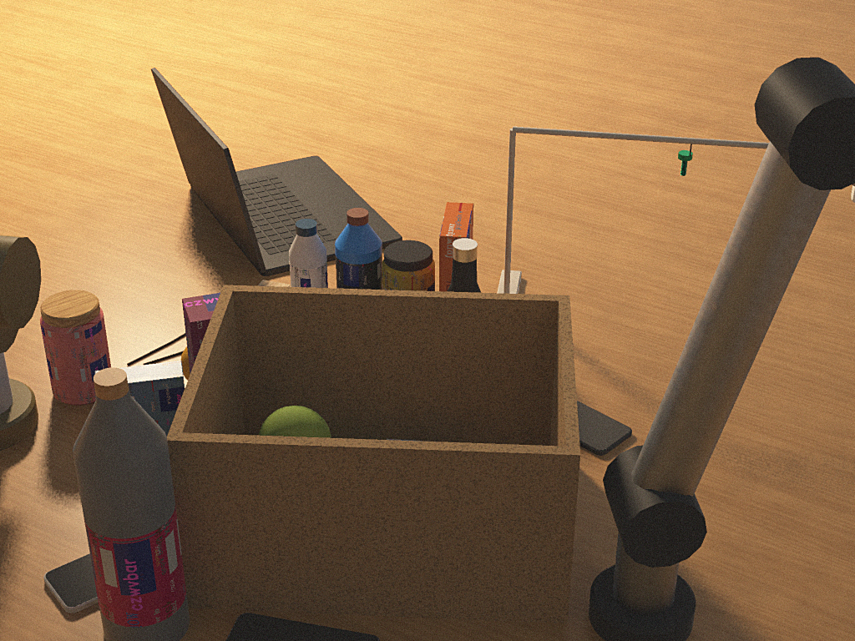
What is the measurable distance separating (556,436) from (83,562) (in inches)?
21.05

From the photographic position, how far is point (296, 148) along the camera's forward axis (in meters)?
2.397

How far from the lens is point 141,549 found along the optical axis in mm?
1277

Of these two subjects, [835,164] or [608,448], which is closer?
[835,164]

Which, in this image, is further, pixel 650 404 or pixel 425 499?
pixel 650 404

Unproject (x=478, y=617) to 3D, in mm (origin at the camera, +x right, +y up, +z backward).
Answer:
(53, -309, -1389)

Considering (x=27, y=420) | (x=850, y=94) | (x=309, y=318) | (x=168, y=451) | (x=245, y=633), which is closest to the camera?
(x=850, y=94)

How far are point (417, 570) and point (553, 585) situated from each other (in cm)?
14.0

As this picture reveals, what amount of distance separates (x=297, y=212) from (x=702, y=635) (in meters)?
1.052

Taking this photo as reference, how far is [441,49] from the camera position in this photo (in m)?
2.831

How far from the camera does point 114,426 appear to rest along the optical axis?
1222 millimetres

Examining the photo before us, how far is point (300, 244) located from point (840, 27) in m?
1.652

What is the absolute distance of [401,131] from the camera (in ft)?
8.086

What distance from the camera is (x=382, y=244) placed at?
6.800 ft

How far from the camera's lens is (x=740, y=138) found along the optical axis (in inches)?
96.00

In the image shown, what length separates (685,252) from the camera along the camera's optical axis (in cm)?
207.1

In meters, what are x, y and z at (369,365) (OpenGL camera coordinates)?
(-0.069, -0.053, -1.576)

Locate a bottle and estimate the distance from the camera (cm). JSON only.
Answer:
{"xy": [130, 517], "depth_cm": 125.4}
